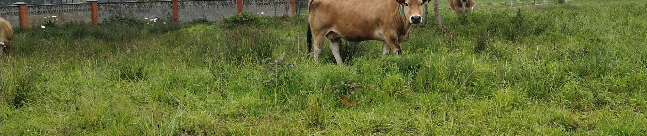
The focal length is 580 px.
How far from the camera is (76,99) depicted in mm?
4852

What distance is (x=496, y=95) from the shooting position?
16.4 feet

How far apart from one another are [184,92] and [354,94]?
4.93ft

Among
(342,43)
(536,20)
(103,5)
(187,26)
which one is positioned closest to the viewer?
(342,43)

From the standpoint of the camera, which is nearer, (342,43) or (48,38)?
(342,43)

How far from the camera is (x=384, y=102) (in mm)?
5090

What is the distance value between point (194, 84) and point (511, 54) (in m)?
4.12

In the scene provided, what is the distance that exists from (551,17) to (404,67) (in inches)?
276

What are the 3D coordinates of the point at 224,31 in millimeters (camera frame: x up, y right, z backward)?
(769, -2059, -12023)

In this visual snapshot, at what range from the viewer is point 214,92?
518 cm

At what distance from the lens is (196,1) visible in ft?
95.2

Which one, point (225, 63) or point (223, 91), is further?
point (225, 63)

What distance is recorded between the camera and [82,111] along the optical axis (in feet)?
14.5

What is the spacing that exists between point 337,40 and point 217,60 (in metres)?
1.77

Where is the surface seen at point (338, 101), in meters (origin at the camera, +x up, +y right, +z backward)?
(-0.30, 0.14, -5.05)

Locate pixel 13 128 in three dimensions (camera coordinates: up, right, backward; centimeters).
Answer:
(-44, -223, -417)

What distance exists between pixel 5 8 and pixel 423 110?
18.9 meters

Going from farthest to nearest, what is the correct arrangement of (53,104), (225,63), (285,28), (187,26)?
1. (187,26)
2. (285,28)
3. (225,63)
4. (53,104)

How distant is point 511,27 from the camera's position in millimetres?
9648

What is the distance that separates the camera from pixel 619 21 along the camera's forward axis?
11008mm

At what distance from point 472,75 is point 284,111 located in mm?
2005

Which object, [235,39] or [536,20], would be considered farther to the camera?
[536,20]

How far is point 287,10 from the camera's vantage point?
2508cm
